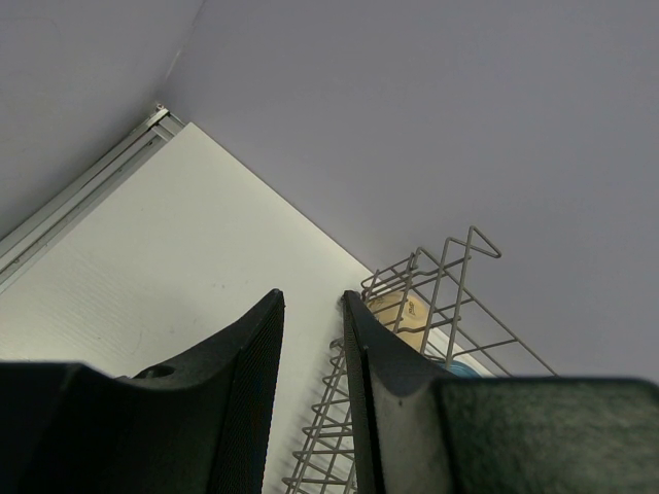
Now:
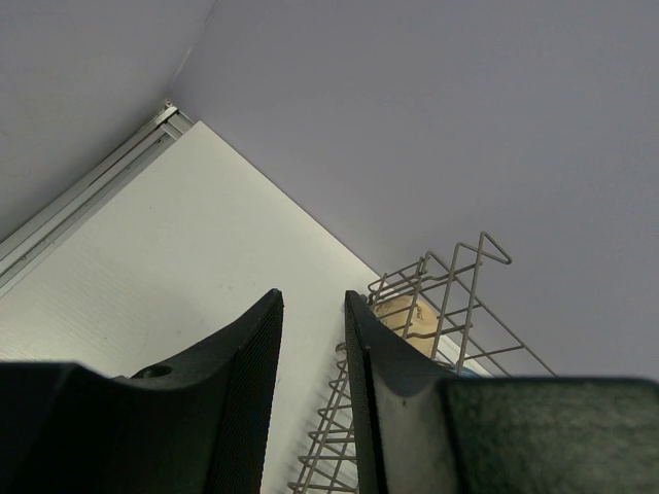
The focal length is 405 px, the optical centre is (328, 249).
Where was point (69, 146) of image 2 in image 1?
[59, 149]
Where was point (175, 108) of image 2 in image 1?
[166, 110]
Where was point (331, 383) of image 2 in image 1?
[324, 379]
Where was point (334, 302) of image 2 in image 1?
[328, 299]
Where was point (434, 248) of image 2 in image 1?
[424, 244]
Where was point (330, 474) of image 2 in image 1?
[324, 469]
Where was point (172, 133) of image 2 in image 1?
[163, 135]
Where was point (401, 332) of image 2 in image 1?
[392, 327]
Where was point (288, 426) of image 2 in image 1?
[283, 422]
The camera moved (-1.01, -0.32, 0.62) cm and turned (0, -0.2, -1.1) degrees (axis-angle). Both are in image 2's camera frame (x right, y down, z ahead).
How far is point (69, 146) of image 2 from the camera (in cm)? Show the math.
Same point in image 1: (59, 149)
Lens distortion: small
With the camera's turn undone = (59, 149) rotated by (0, 0.2, 1.1) degrees = (63, 144)
Disparity in x = 63 - 69 = -6 px, too small to triangulate
Estimated depth ≈ 40.3 cm
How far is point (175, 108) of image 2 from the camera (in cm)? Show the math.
Same point in image 1: (166, 110)
Lens distortion: small
With the camera's turn undone = (166, 110) rotated by (0, 0.2, 1.1) degrees = (170, 107)
Disparity in x = 170 - 175 = -5 px, too small to triangulate
Estimated depth ≈ 61.3 cm
